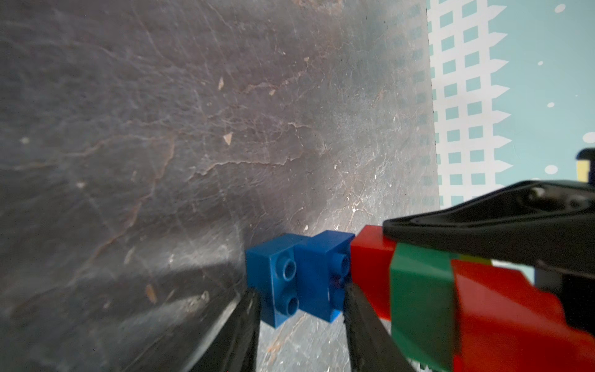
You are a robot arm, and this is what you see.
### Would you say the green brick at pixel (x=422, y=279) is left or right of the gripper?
right

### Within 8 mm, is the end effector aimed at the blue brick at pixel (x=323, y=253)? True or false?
false

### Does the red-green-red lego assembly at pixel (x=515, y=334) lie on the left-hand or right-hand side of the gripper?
right

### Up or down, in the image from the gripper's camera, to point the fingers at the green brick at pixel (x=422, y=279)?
up

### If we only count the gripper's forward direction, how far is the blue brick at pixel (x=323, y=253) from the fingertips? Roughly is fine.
around 10 mm

